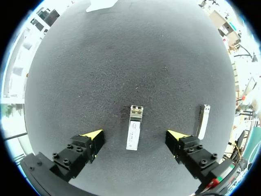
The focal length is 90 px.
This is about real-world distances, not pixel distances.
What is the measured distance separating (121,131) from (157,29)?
0.173 m

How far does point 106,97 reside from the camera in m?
0.104

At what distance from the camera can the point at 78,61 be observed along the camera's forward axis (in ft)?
0.344

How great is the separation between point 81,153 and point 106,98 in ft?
0.234

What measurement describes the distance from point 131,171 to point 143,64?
0.525ft

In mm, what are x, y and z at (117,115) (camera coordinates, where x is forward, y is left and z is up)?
(103, 21, -20)

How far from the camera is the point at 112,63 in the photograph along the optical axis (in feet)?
0.347

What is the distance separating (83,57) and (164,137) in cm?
16.7

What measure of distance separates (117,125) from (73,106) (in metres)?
0.071

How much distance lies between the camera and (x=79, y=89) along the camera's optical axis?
0.339 feet

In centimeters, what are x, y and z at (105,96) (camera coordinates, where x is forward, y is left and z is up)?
(10.4, 3.7, 0.4)

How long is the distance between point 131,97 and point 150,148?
73 millimetres

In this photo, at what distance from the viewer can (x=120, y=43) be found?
0.352 feet

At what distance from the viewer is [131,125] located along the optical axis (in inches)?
3.72

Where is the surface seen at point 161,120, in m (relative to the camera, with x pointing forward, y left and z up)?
(0.104, -0.034, -0.026)

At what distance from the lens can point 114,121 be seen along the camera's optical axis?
10.3cm

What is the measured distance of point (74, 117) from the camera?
0.102 meters

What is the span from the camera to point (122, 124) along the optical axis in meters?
0.103
